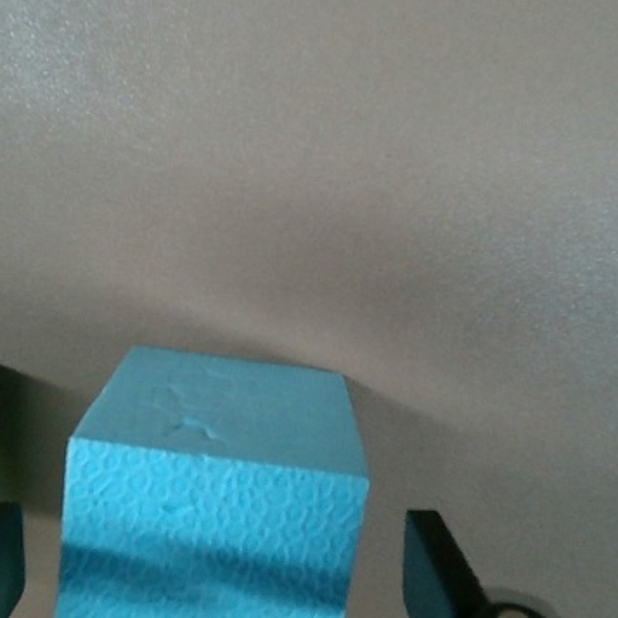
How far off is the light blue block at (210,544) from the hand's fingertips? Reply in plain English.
Around 3.4 cm, I'd say.
